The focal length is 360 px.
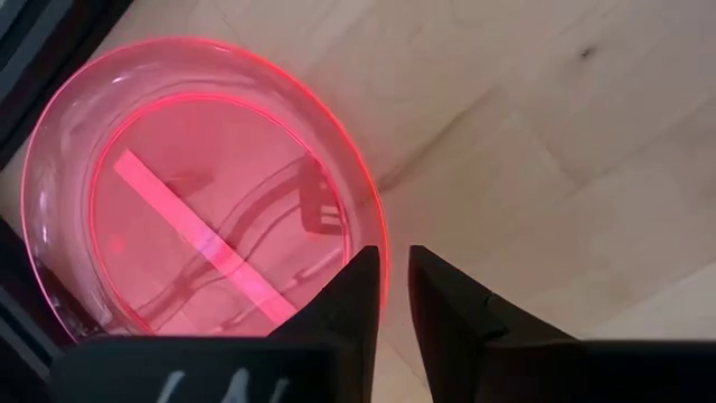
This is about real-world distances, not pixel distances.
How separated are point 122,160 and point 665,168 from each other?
0.208 m

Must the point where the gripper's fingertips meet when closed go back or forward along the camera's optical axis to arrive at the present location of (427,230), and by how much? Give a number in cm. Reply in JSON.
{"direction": "forward", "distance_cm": 2.8}

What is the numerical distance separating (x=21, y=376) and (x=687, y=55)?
0.308m

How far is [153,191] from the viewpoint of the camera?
156 millimetres

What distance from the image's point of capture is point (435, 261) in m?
0.094

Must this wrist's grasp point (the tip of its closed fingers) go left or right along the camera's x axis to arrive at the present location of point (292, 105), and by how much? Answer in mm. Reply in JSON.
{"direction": "left", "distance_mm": 36}

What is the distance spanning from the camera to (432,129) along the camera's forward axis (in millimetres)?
130

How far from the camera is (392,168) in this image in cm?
13.6

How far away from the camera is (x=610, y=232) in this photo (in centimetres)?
12.6

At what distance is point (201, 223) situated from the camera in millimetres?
154

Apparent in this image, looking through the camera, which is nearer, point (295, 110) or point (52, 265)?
point (295, 110)

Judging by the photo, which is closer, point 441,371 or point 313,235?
point 441,371

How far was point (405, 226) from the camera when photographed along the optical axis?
139mm

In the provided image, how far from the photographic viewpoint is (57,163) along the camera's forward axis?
0.161m

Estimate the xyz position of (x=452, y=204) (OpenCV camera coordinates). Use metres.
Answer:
(0.034, 0.000, 0.134)

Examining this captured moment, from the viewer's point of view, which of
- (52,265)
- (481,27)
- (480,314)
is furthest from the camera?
(52,265)

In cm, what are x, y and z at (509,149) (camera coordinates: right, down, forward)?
(5.2, -2.0, 12.7)

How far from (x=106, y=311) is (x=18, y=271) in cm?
4.5

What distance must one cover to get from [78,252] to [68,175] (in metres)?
0.036

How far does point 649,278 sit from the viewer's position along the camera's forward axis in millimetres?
127

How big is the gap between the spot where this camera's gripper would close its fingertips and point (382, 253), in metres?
0.034

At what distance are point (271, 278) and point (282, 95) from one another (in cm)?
7.5

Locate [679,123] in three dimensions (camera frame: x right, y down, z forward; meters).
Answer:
(0.103, -0.026, 0.116)

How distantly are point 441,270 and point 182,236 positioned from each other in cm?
12.0

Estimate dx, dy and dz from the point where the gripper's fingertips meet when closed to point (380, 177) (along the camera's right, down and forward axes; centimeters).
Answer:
(-0.3, -2.9, 2.7)

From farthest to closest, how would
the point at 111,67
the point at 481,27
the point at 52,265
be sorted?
the point at 52,265 → the point at 111,67 → the point at 481,27

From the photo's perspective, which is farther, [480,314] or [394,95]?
[394,95]
